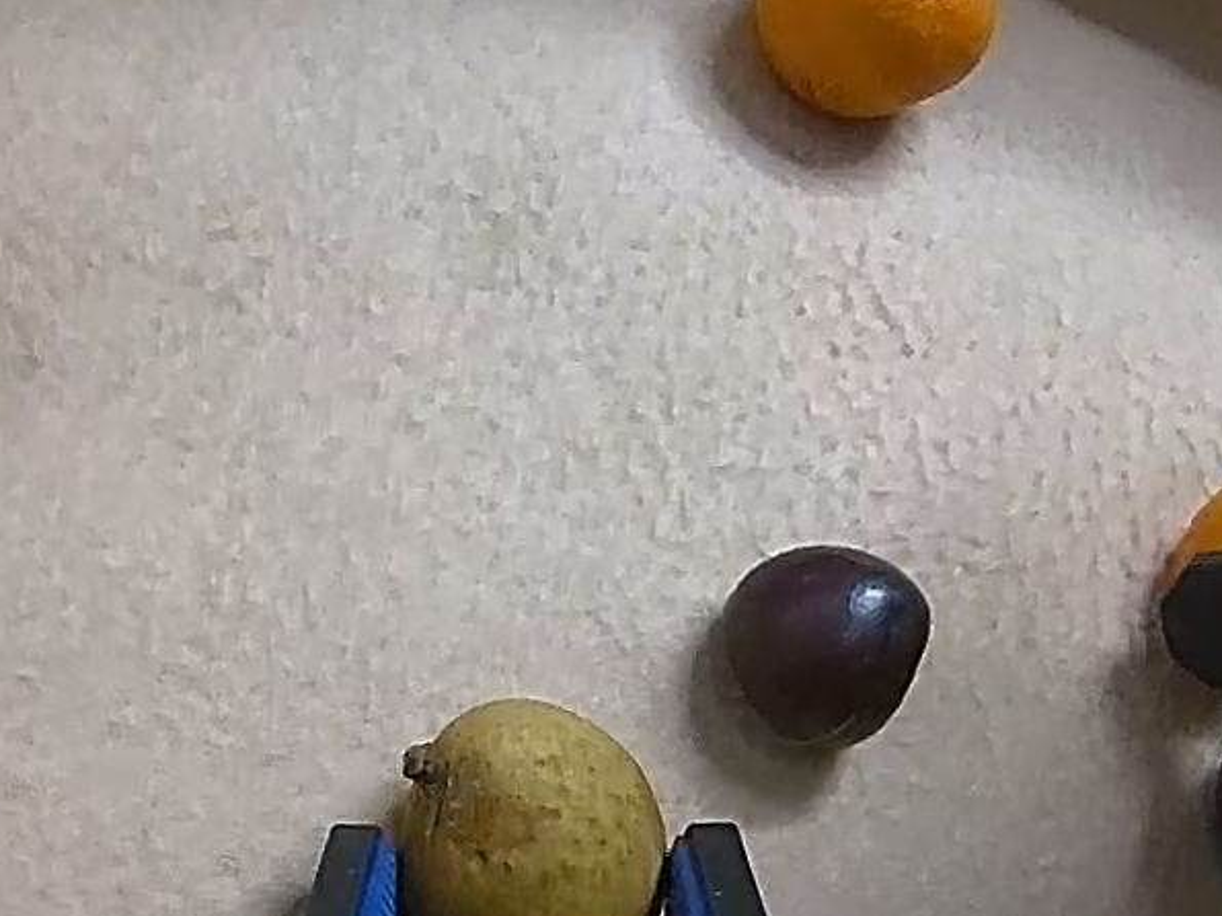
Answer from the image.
**When you look at this picture and think about how far things are from the camera, which would you say is nearer, the dark fruit @ 826,623 or the orange @ 871,11?**
dark fruit

**width check, the dark fruit @ 826,623 vs 0.4 inches: is it wider
(Y/N)**
Y.

**Between the orange @ 871,11 and the dark fruit @ 826,623, what's the distance? In inches, please. Digits only.**
3.6

